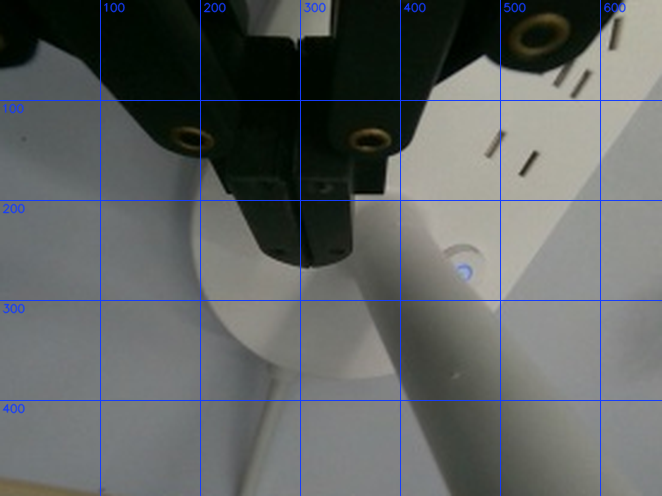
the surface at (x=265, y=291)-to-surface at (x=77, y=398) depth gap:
3.7 centimetres
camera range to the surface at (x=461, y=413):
7.5 centimetres
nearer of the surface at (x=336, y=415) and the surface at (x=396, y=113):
the surface at (x=396, y=113)
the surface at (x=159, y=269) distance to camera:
16.8 centimetres
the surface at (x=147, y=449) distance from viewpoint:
19.7 centimetres
